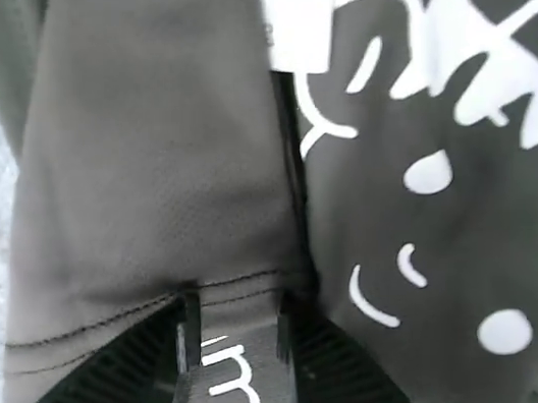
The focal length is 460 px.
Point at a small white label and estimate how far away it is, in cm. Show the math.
Position in the image: (298, 31)
Edge pixels: (267, 30), (330, 30)
Span in the image = 330 − 267 = 63 px
Real span ≈ 1.3 cm
Depth = focal length × real span ÷ span in the image = 460 × 1.3 ÷ 63 = 9.5 cm
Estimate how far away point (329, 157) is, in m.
0.11
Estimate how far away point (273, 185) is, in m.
0.12
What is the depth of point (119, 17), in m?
0.10
